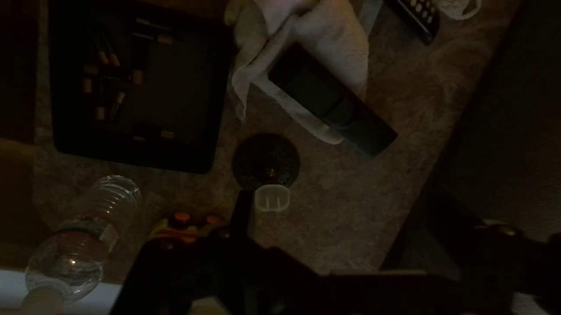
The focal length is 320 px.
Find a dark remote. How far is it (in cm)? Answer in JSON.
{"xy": [332, 101], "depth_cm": 37.9}
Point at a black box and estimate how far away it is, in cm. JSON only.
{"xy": [221, 101], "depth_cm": 36.3}
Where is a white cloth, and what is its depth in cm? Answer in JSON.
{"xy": [332, 30], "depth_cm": 31.9}
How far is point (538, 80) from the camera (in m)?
0.373
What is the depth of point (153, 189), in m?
0.442
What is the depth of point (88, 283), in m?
0.301
